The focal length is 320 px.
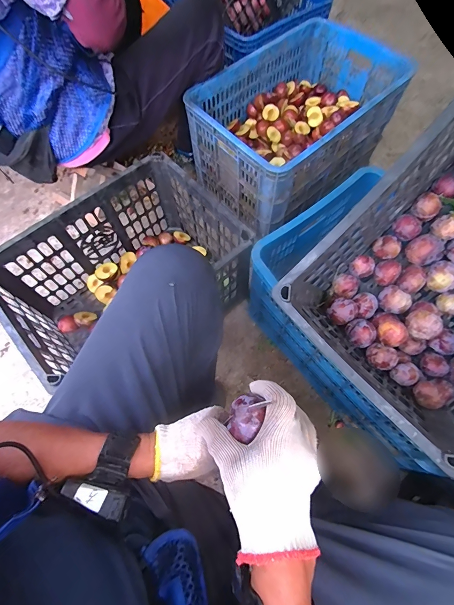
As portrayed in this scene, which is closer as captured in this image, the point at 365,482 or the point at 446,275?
the point at 446,275

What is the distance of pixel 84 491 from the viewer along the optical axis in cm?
32.7

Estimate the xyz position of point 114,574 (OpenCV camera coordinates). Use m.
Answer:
(-0.103, 0.249, 0.292)

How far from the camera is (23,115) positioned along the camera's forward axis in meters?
0.635

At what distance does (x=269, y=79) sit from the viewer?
38.33 inches

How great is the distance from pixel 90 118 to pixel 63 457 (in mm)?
652

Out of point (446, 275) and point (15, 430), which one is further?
point (446, 275)

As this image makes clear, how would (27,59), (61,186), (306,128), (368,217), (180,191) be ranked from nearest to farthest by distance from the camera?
1. (368,217)
2. (27,59)
3. (180,191)
4. (306,128)
5. (61,186)

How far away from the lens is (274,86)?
1000 millimetres

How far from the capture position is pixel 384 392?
1.629 ft

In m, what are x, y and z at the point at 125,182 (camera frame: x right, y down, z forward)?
(-0.242, -0.286, 0.756)

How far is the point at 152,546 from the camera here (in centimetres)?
33.0

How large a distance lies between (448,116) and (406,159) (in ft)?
0.230

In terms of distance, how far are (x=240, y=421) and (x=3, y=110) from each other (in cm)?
73.2

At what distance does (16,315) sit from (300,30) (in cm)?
107.8

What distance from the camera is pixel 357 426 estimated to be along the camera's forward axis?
29.88 inches

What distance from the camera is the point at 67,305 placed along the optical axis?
2.956 feet

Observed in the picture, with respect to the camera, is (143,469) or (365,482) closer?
(143,469)

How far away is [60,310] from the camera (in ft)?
2.932

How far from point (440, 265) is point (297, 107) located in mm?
710

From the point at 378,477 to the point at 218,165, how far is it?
875 mm

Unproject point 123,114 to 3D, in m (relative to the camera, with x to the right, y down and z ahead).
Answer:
(-0.228, -0.415, 0.702)

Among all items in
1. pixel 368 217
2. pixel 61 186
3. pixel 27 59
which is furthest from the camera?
pixel 61 186
